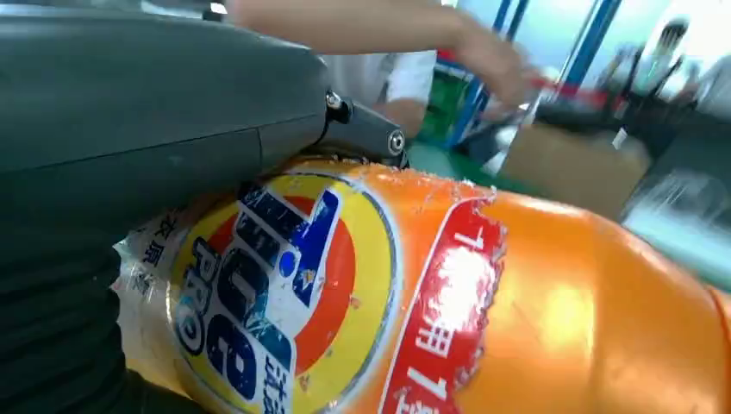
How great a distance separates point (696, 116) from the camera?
23.81 inches
